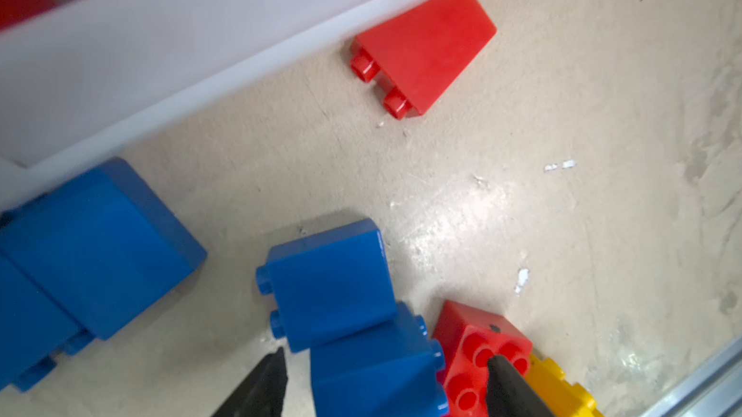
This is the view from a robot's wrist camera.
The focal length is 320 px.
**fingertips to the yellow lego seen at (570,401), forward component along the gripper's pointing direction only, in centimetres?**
1.4 cm

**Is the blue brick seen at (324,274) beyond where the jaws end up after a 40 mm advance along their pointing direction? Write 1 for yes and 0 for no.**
0

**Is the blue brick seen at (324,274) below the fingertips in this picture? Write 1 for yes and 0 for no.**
0

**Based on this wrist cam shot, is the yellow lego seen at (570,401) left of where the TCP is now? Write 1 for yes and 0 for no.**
0

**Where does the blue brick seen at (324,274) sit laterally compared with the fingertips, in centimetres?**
left 2.0 cm

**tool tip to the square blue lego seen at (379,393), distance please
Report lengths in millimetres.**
9 mm

